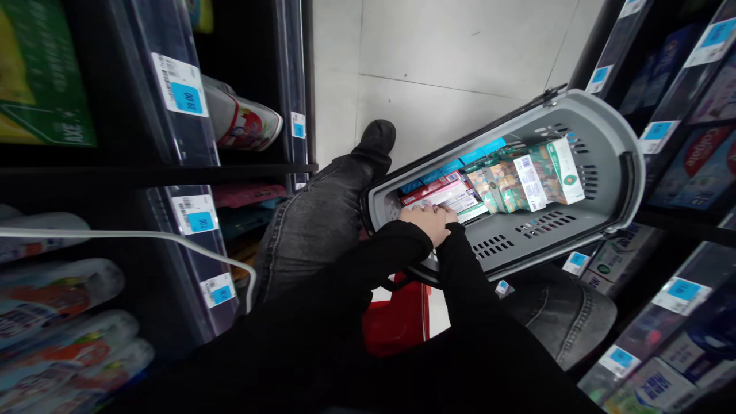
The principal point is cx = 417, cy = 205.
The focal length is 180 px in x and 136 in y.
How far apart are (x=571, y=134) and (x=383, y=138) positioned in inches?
17.96

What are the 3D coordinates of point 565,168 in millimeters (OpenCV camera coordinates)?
(316, -105, 395)

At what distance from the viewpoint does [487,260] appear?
1.448ft

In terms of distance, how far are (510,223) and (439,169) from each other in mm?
289

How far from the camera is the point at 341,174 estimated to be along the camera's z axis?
1.069ft

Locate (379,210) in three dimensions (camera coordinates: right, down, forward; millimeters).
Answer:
(-69, 12, 340)

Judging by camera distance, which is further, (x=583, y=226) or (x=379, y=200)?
(x=583, y=226)

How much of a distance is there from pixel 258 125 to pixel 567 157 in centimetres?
67.4

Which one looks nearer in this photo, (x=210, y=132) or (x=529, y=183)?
(x=210, y=132)

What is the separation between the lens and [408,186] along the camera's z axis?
485mm

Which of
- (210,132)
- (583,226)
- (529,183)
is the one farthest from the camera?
(529,183)

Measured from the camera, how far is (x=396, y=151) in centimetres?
63.3

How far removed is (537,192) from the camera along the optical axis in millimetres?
477

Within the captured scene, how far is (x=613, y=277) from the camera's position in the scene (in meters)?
0.438

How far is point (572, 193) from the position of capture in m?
0.421

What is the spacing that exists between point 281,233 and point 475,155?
44.5cm

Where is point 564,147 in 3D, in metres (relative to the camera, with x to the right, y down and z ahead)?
(0.302, -0.157, 0.379)

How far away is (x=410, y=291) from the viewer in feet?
1.375

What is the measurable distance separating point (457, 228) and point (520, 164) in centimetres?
25.2

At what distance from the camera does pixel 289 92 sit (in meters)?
0.468

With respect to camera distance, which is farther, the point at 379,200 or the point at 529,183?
the point at 529,183

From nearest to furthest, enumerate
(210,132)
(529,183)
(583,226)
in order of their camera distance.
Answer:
(210,132) → (583,226) → (529,183)

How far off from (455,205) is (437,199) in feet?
0.319
